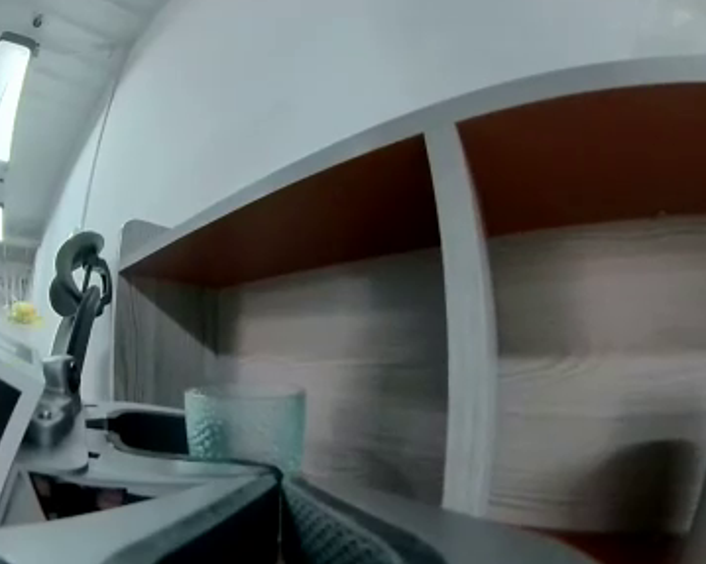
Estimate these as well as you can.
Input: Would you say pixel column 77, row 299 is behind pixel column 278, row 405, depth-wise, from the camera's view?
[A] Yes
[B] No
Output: [A]
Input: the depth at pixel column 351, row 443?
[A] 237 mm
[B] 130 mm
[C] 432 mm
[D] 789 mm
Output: [A]
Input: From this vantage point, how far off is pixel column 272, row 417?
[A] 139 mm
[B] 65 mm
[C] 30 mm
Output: [A]
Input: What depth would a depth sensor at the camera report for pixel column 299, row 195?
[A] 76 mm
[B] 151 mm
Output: [B]
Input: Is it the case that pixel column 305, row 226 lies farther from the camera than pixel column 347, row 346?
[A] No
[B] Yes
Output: [A]
